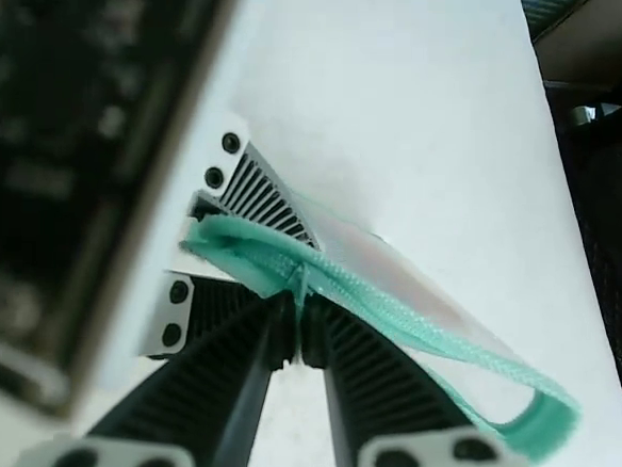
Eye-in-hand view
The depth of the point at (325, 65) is 32.6 centimeters.
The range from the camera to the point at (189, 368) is 10.1 centimeters.
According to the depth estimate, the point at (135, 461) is 7.6 centimeters from the camera.
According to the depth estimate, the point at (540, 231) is 40.0 centimeters from the camera.
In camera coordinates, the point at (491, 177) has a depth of 38.3 centimeters.
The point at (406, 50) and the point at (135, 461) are 34.4 centimeters apart.
